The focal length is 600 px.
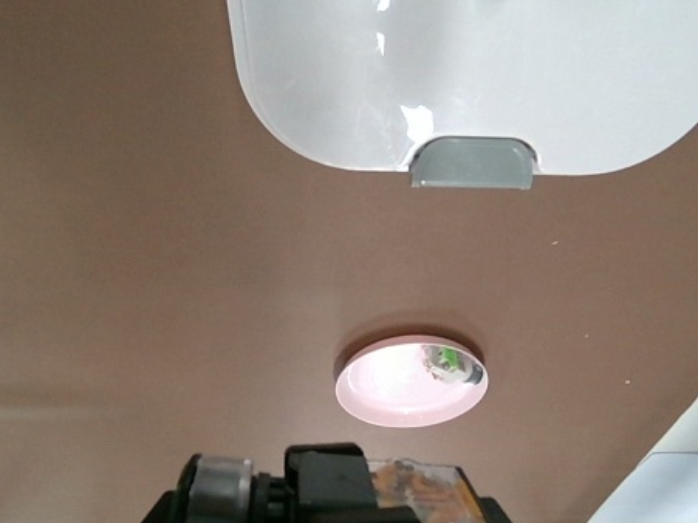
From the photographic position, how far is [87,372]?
709 mm

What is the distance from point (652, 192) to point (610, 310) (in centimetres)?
16.5

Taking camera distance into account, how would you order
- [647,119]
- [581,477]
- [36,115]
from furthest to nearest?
1. [581,477]
2. [36,115]
3. [647,119]

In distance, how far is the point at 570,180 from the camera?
51.9 cm

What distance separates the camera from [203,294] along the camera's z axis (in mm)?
615

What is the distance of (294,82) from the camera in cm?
28.7

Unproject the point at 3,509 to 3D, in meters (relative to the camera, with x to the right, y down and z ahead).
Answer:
(-0.586, 0.422, 0.999)

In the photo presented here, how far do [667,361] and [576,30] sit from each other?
22.92 inches

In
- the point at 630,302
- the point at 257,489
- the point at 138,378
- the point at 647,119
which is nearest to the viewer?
the point at 257,489

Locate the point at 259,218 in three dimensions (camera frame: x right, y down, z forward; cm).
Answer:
(-8.0, -3.7, 54.4)

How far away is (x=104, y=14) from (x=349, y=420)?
570 mm

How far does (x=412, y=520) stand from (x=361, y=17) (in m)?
0.215

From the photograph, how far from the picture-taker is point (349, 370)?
700 millimetres

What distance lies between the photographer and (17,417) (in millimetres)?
778

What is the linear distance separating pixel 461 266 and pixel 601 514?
78.4 centimetres

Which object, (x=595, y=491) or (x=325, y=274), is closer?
(x=325, y=274)

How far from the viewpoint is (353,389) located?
728 mm

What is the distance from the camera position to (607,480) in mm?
971

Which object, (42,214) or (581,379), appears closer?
(42,214)

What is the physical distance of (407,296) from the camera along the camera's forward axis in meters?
0.625

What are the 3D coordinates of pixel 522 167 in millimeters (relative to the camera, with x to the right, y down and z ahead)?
(91, -49, 315)

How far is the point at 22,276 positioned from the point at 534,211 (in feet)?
1.613

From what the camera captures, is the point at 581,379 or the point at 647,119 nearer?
the point at 647,119
